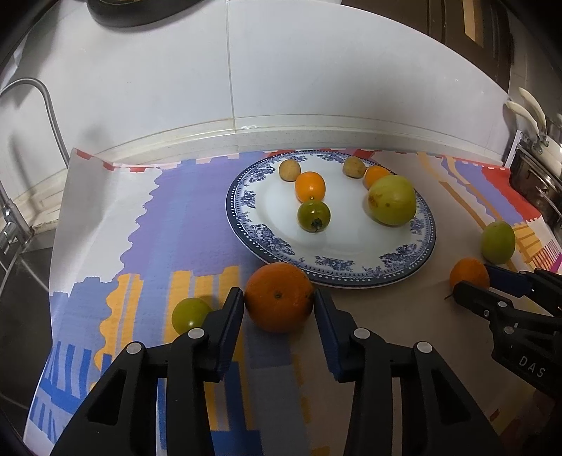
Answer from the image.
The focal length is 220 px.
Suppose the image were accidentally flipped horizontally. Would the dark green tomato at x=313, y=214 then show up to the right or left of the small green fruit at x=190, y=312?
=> left
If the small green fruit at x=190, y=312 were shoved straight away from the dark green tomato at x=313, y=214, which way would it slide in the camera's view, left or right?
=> left
